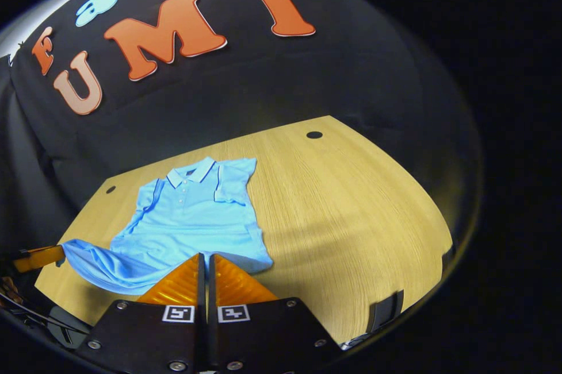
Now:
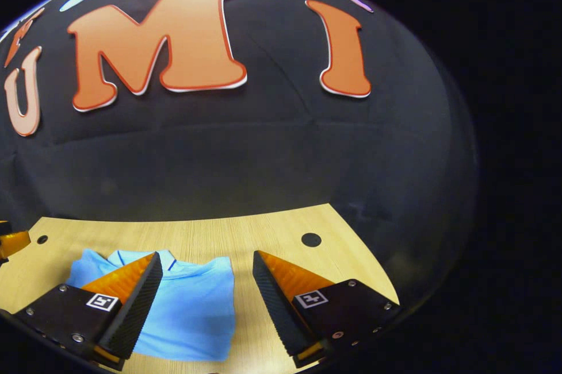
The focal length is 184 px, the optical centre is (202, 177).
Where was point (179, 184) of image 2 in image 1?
[210, 112]
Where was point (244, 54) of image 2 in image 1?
[220, 29]
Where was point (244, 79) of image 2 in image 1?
[226, 42]
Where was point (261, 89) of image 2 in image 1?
[239, 44]
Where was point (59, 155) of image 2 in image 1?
[122, 115]
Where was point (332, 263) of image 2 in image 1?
[334, 147]
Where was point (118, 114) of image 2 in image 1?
[159, 76]
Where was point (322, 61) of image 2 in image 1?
[269, 20]
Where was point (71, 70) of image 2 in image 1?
[120, 59]
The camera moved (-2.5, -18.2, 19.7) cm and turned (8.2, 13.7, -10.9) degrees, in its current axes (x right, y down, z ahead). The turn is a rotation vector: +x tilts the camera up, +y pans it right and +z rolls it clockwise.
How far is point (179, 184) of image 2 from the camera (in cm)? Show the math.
Same point in image 1: (210, 112)
Lens distortion: too large to triangulate
Depth by eye ≈ 40.8 cm
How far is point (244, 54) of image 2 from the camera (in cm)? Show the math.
Same point in image 1: (220, 29)
Lens distortion: too large to triangulate
Depth by eye ≈ 23.4 cm
